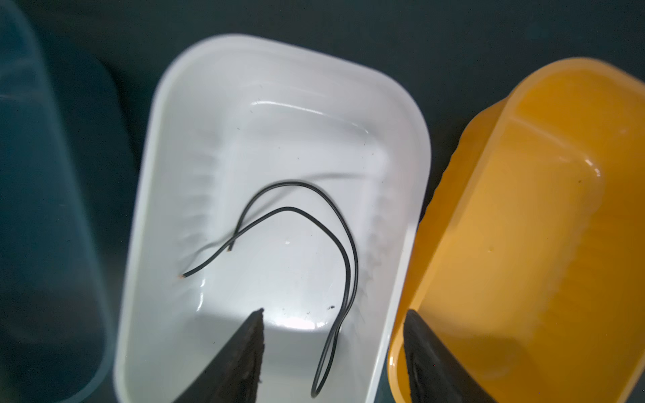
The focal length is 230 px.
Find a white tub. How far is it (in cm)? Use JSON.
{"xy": [265, 112], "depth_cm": 18.2}
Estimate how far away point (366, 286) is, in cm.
18.7
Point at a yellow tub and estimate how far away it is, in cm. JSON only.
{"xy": [525, 280], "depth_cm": 20.8}
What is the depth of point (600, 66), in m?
0.13
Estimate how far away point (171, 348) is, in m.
0.17
